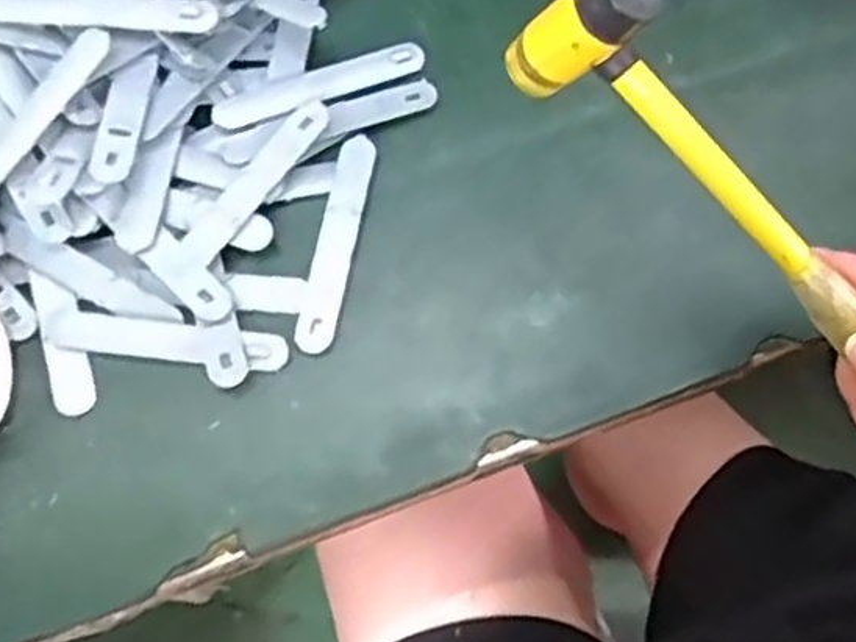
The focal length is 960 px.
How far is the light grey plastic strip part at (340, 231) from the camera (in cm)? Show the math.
Edge pixels: (362, 135), (309, 355)
Real size ≈ 9.5 cm
Size in the image = sqrt((362 - 309)^2 + (355 - 135)^2) = 226 px
Depth = focal length * real size / size in the image = 960 * 9.5 / 226 = 40.4 cm
